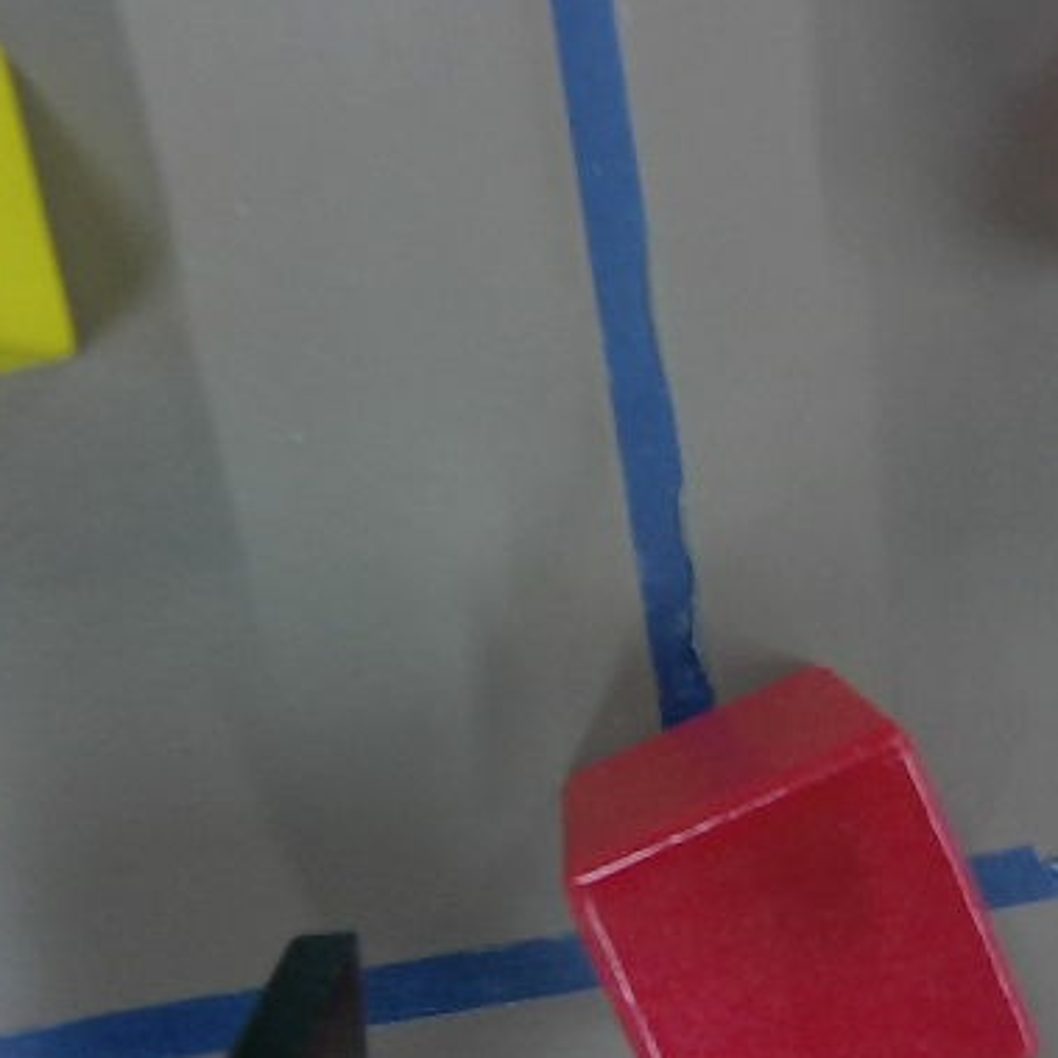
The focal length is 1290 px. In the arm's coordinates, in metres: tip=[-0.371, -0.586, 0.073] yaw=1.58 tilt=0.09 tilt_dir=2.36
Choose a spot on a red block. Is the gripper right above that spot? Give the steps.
Red block: at (783, 919)
Spot straight below the gripper: (715, 874)
Offset right in the image ≈ 0.011 m
Offset up in the image ≈ -0.007 m
Image right, in the arm's axes = (cos(yaw), sin(yaw)) = (cos(1.58), sin(1.58)) = (-0.009, 1.000)
Image up, in the arm's axes = (-sin(yaw), cos(yaw)) = (-1.000, -0.009)
Move = offset right * image right + offset up * image up = 0.011 * (-0.009, 1.000) + (-0.007) * (-1.000, -0.009) = (0.007, 0.011) m
New position = tip + move = (-0.371, -0.586) + (0.007, 0.011) = (-0.364, -0.575) m
Length of the move = sqrt(0.007^2 + 0.011^2) = 0.013 m
Lined up (within 0.02 m)? 0.013 < 0.02, so yes
